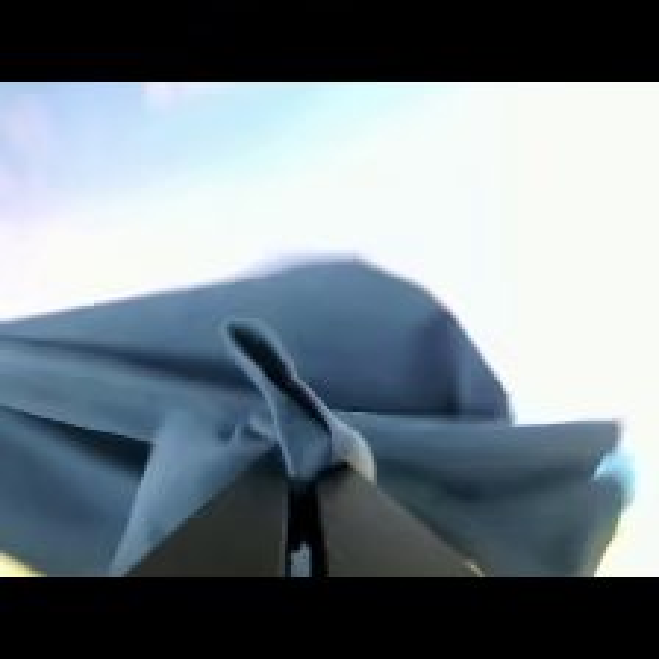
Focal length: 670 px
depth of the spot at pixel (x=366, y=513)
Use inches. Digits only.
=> 4.7
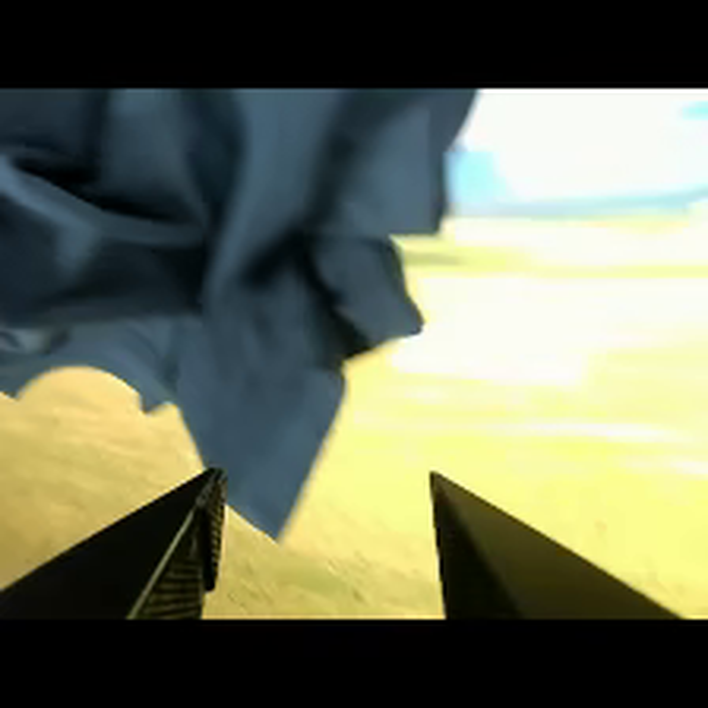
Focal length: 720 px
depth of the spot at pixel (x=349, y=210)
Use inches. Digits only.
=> 11.8
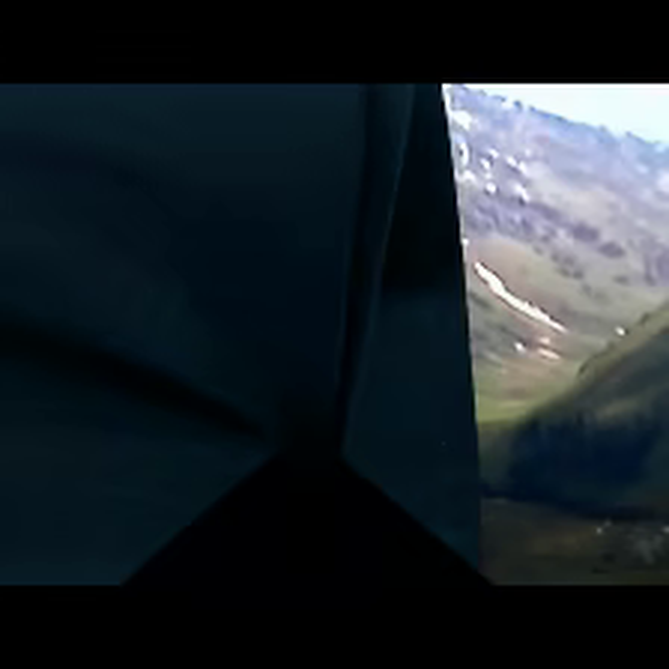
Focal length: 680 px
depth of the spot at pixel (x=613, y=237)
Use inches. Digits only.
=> 9.9
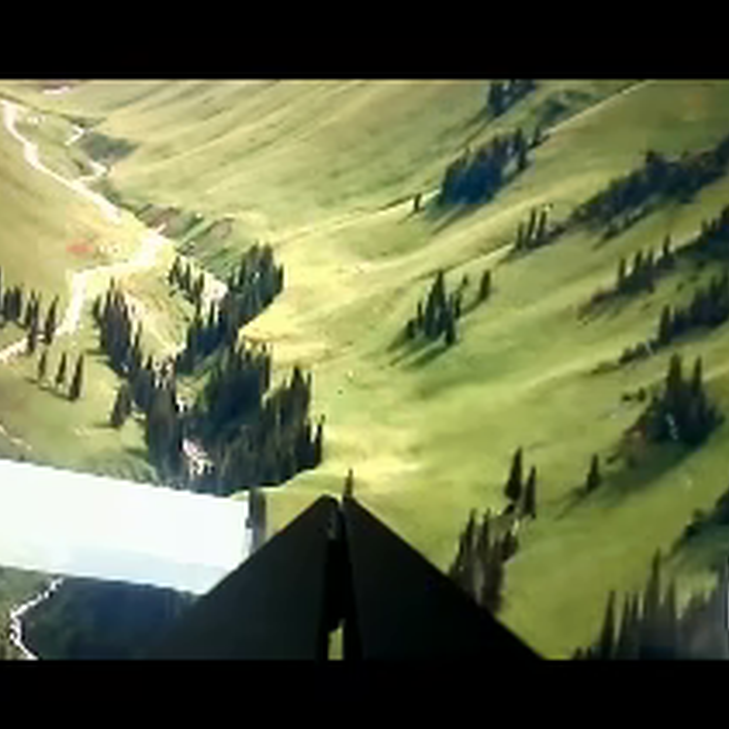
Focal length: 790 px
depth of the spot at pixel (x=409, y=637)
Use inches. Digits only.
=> 4.0
